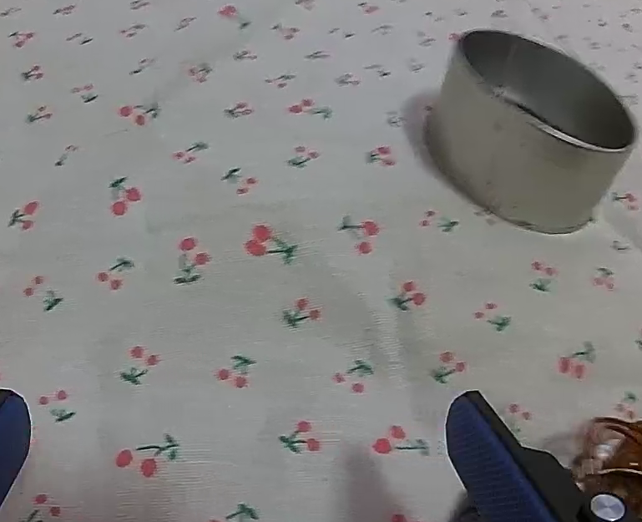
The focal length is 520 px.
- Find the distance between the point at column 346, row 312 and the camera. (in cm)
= 18.1
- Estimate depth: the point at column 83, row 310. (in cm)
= 16.7
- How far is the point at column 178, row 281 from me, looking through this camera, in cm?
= 17.9
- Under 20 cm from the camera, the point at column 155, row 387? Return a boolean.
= True
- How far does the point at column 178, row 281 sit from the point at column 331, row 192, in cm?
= 7.2
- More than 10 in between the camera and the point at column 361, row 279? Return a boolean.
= False
